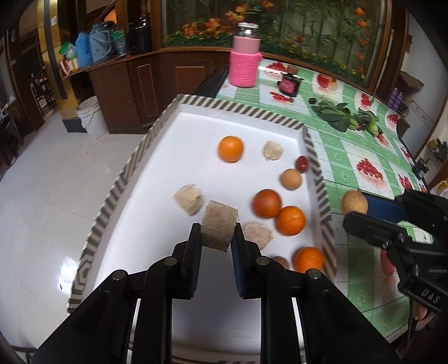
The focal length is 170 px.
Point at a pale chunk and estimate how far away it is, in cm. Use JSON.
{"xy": [272, 150], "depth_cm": 22.7}
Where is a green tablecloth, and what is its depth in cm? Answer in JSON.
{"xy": [361, 156], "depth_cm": 27.6}
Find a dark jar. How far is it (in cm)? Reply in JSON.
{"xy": [288, 83], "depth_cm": 38.4}
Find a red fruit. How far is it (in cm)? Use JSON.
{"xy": [301, 164], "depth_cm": 22.3}
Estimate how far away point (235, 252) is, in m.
0.092
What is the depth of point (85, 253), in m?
0.105
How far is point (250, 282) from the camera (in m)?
0.068
